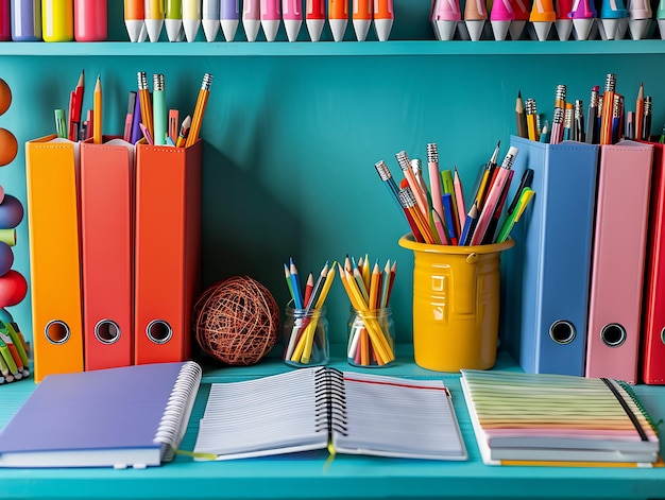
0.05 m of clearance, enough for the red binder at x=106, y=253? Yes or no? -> no
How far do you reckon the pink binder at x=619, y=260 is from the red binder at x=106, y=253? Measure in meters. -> 0.68 m
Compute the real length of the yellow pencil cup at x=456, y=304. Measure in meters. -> 0.17 m
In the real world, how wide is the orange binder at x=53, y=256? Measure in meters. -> 0.06 m
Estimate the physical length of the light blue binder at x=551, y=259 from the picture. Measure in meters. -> 0.31 m
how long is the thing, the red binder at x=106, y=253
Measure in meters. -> 0.30 m
